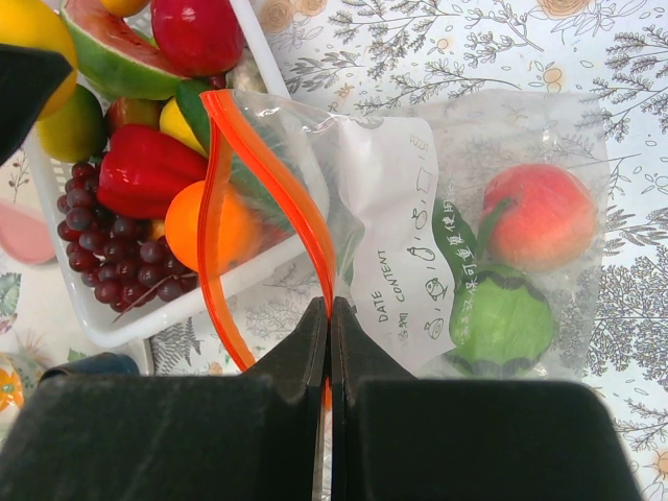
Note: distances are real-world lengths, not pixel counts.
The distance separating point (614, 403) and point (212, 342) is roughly 368 mm.
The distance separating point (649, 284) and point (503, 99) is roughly 179 mm.
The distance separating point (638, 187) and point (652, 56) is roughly 95 mm.
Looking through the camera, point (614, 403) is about 304 mm away.
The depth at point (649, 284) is 296 mm.
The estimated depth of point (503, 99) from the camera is 333 mm.
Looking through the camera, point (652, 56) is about 296 mm away.
